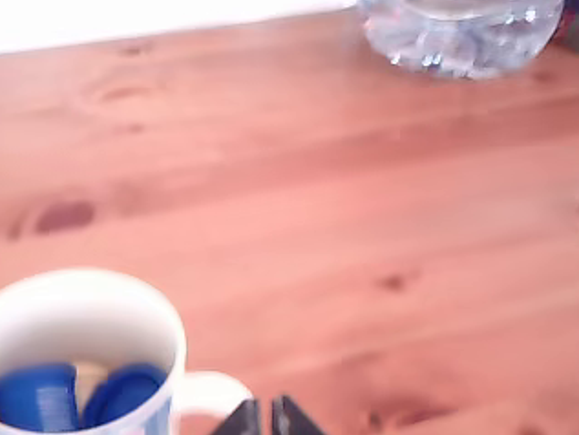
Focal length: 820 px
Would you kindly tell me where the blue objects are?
Inside the white mug
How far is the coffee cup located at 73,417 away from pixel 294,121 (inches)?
12.8 inches
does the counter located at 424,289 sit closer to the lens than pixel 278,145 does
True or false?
True
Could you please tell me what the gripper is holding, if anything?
Nothing
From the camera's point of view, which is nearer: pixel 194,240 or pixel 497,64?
Pixel 194,240
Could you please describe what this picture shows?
A reddish-brown wooden surface with a white mug holding blue and beige objects at the lower left, part of a clear plastic item at the top, and dark gripper tips at the bottom edge.
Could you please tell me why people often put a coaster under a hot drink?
A coaster helps protect the table from heat marks and moisture rings.
